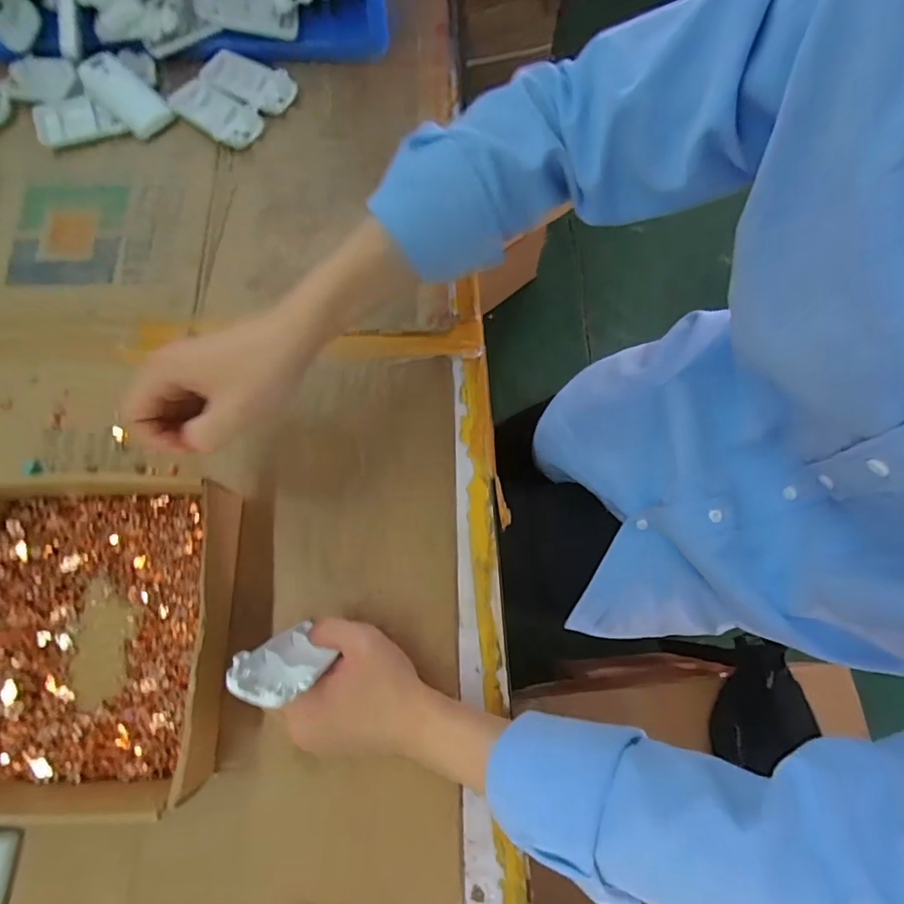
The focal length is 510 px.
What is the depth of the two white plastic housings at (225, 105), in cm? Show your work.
Opposite edges: (209, 137), (281, 67)
Physical size ≈ 10.1 cm
Apparent size = √((281 - 209)² + (137 - 67)²) = 100 px
Depth = focal length × physical size / apparent size = 510 × 10.1 / 100 = 51.5 cm
